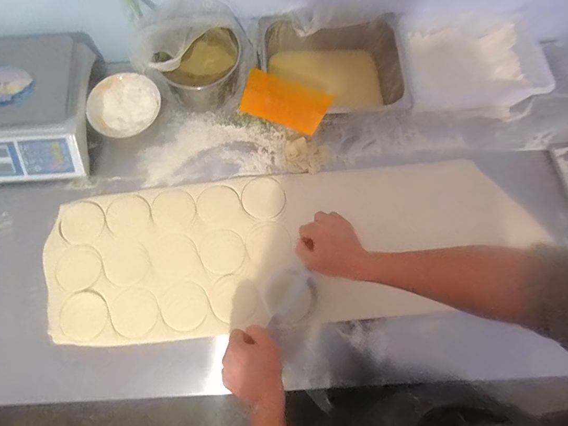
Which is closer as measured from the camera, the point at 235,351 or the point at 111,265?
the point at 235,351

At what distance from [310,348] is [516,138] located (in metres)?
0.704

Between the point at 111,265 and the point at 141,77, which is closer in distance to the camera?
the point at 111,265

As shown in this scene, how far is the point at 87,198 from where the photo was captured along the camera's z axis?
2.307 ft

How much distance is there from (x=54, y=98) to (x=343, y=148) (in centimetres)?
67.5

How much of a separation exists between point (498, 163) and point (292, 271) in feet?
1.827

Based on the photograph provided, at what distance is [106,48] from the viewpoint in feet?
2.684

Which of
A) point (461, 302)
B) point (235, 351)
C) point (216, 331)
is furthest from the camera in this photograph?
point (216, 331)

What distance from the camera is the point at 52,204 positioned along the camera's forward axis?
0.695 metres

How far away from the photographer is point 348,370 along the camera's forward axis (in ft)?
2.230

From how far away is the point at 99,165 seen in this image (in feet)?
2.431

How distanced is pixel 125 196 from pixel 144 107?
225 millimetres

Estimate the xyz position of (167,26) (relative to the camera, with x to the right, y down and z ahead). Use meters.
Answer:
(-0.243, -0.385, 0.650)

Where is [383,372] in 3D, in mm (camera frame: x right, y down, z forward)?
(195, 322, 683)

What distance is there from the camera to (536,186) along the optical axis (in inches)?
32.13

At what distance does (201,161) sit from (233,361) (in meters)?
0.451

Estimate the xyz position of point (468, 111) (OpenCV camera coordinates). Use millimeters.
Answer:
(448, -251, 864)

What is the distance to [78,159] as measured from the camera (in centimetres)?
68.9

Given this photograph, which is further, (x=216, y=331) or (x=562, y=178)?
(x=562, y=178)

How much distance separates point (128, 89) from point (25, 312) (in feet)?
1.866

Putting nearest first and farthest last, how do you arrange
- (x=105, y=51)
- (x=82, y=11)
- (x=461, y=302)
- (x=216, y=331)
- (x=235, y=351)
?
(x=461, y=302) → (x=235, y=351) → (x=216, y=331) → (x=82, y=11) → (x=105, y=51)

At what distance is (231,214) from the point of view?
2.366 ft

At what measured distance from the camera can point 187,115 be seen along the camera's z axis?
79.1 cm
